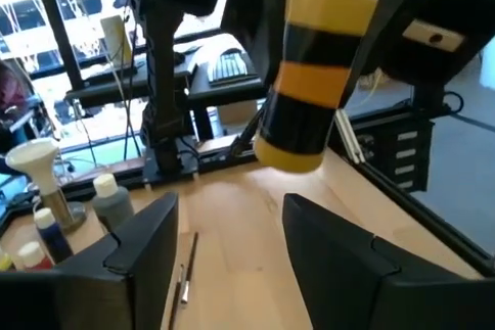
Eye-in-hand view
The separation between the fingertips and the bottle seen at (115, 207) measures 34.8cm.
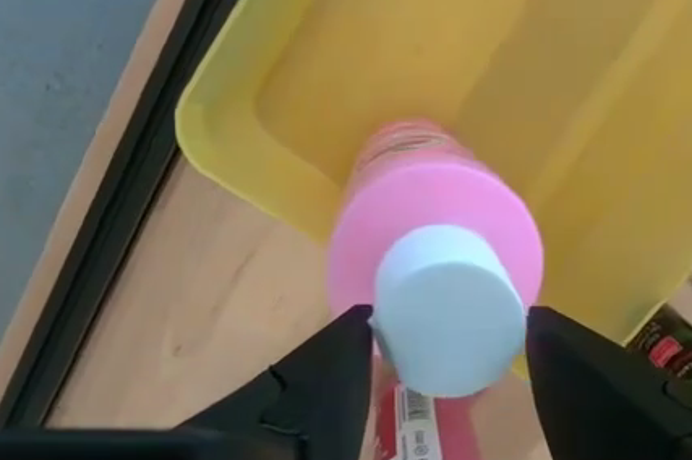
The separation between the fingertips and the white cap measures 2.0cm.
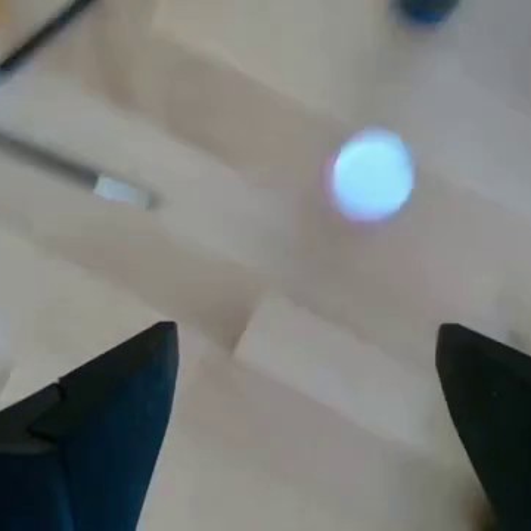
The separation between the fingertips and the small white-capped bottle measures 7.1cm.
